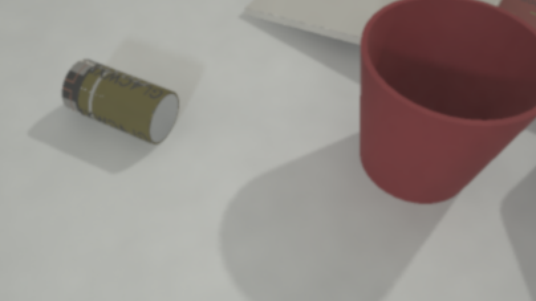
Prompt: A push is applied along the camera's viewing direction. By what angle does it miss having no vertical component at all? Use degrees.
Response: approximately 52 degrees

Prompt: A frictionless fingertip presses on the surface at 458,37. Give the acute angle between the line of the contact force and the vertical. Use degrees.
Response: approximately 80 degrees

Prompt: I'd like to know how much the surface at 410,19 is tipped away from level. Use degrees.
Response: approximately 80 degrees

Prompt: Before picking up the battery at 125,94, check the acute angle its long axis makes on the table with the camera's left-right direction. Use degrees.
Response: approximately 25 degrees

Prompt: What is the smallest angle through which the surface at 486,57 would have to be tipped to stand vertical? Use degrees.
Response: approximately 10 degrees

